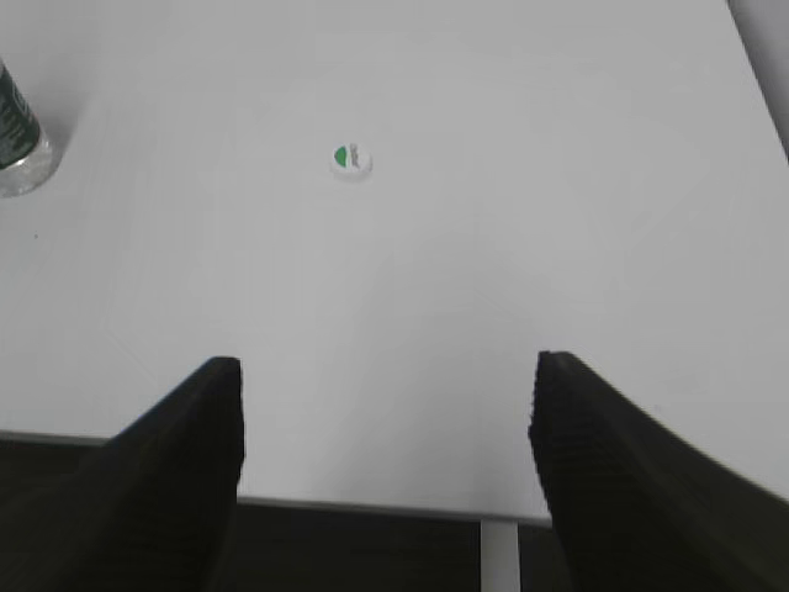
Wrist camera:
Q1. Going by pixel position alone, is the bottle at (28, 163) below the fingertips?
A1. no

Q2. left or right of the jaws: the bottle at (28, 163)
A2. left

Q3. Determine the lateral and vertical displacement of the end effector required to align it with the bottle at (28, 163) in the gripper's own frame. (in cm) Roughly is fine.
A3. left 24, down 3

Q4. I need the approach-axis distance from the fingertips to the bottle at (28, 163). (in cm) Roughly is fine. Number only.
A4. 32

